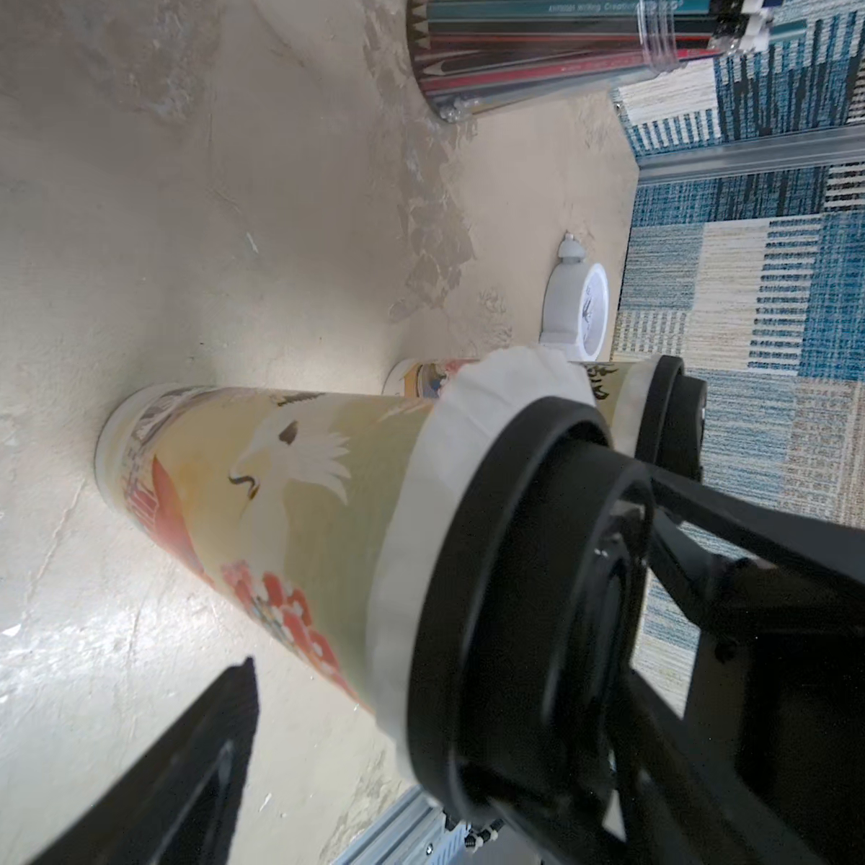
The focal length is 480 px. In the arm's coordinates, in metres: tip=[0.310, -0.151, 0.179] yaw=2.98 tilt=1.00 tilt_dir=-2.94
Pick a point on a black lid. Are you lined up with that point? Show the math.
Black lid: pixel (484, 560)
Spot straight below the gripper: (285, 619)
Error right in the picture ≈ 0.000 m
Error up in the picture ≈ 0.028 m
Picture right, in the arm's axes = (cos(yaw), sin(yaw)) = (cos(2.98), sin(2.98)) = (-0.987, 0.161)
Picture up, in the arm's axes = (-sin(yaw), cos(yaw)) = (-0.161, -0.987)
Move = error right × picture right + error up × picture up = 0.000 × (-0.987, 0.161) + 0.028 × (-0.161, -0.987) = (-0.005, -0.028) m
New position = tip + move = (0.310, -0.151) + (-0.005, -0.028) = (0.305, -0.179) m
Distance to move = √((-0.005)² + (-0.028)²) = 0.028 m
Lined up (within 0.02 m)? 0.028 ≥ 0.02, so no
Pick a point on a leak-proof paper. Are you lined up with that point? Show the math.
Leak-proof paper: pixel (408, 592)
Spot straight below the gripper: (285, 619)
Error right in the picture ≈ -0.006 m (as if seen from straight overhead; perspective puts the point's pixel right of the landing spot)
Error up in the picture ≈ 0.021 m
Picture right, in the arm's axes = (cos(yaw), sin(yaw)) = (cos(2.98), sin(2.98)) = (-0.987, 0.161)
Picture up, in the arm's axes = (-sin(yaw), cos(yaw)) = (-0.161, -0.987)
Move = error right × picture right + error up × picture up = -0.006 × (-0.987, 0.161) + 0.021 × (-0.161, -0.987) = (0.003, -0.022) m
New position = tip + move = (0.310, -0.151) + (0.003, -0.022) = (0.313, -0.173) m
Distance to move = √(0.003² + (-0.022)²) = 0.022 m
Lined up (within 0.02 m)? 0.022 ≥ 0.02, so no
